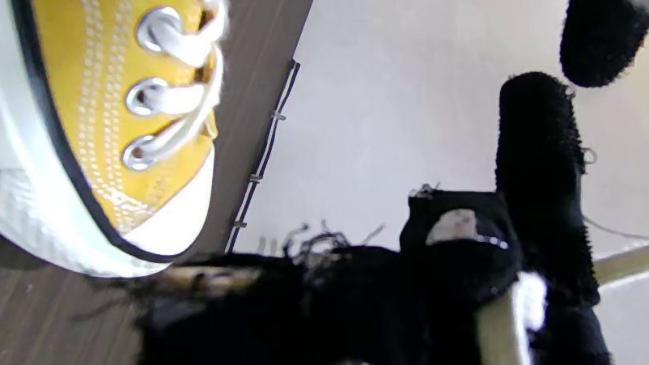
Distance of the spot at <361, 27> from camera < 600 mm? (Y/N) Y
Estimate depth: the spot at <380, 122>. around 447 mm
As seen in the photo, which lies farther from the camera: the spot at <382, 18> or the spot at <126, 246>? the spot at <382, 18>
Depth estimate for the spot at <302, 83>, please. around 472 mm
